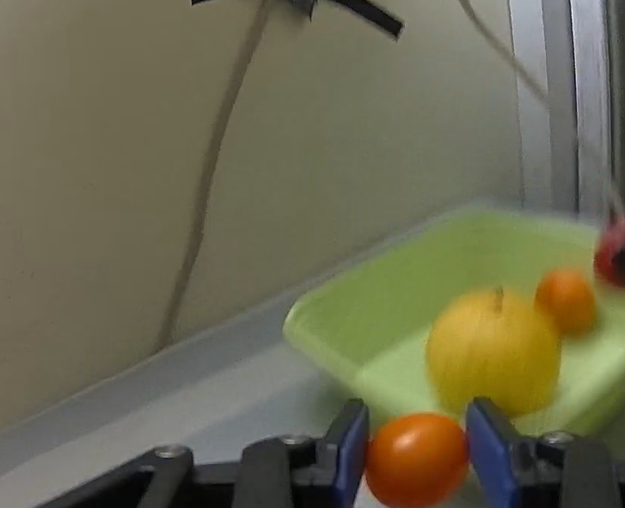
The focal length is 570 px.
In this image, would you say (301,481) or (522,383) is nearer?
(301,481)

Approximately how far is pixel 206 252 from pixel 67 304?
0.393 ft

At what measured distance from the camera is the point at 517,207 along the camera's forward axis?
619 millimetres

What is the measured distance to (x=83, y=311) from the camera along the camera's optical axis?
0.406 m

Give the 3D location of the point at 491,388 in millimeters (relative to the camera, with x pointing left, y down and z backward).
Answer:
(-76, 58, -229)

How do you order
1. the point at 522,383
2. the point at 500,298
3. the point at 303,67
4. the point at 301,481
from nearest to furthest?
the point at 301,481
the point at 522,383
the point at 500,298
the point at 303,67

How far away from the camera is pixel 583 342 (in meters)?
0.296

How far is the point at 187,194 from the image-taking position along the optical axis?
1.407 ft

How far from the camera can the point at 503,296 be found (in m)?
0.249

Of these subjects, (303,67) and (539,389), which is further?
(303,67)

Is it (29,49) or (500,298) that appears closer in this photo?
(500,298)

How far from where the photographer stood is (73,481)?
301mm

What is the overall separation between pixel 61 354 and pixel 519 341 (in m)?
0.334

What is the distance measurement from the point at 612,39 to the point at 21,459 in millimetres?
649

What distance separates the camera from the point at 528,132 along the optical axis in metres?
0.584

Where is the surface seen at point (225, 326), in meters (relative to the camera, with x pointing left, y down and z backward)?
(0.071, 0.058, -0.453)

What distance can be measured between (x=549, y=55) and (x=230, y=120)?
339mm

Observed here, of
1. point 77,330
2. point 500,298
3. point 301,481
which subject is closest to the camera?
point 301,481

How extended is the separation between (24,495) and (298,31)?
0.392 meters

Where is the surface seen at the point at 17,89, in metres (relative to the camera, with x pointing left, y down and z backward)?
(0.210, -0.113, -0.344)

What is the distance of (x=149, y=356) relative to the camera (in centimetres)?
43.8

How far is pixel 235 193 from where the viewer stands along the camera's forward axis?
448 millimetres

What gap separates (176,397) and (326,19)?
317 millimetres
